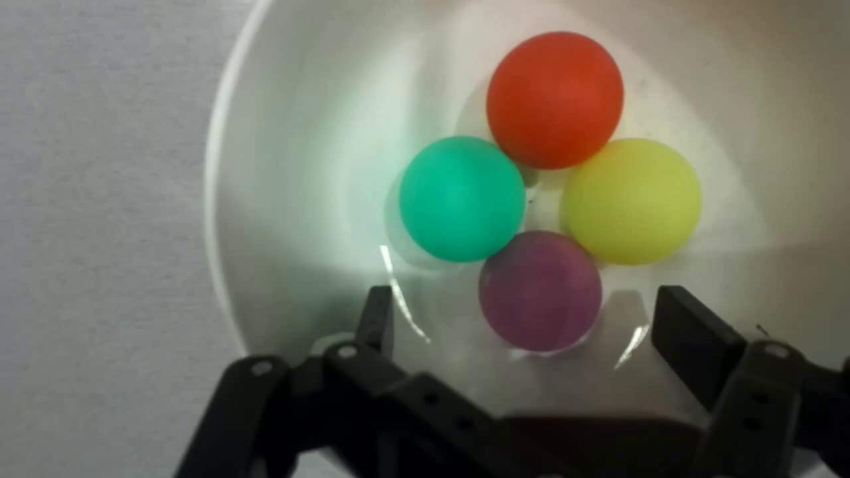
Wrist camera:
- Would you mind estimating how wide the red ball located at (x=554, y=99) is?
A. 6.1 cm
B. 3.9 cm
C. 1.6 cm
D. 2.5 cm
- B
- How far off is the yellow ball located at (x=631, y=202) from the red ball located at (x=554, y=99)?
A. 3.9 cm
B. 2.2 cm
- A
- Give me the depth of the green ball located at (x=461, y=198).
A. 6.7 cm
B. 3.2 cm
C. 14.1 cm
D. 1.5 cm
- C
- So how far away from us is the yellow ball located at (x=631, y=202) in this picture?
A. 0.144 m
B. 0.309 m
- A
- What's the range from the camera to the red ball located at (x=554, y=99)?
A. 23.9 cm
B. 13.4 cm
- B
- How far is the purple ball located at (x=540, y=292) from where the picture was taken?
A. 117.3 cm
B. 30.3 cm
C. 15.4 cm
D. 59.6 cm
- C
